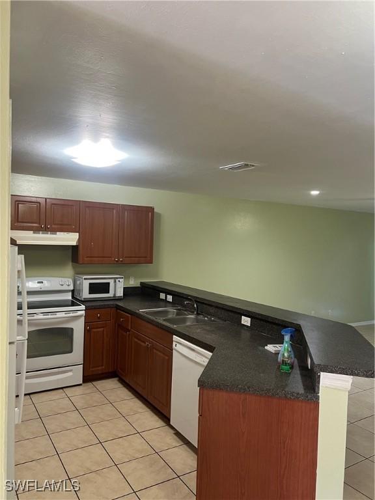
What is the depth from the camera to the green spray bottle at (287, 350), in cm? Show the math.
Opposite edges: (286, 328), (286, 373)
Actual size across the line of sight ~ 26.3 cm
Apparent size = 373 - 328 = 45 px
Focal length ~ 360 px
Distance from the camera = focal length * actual size / apparent size = 360 * 26.3 / 45 = 210.4 cm
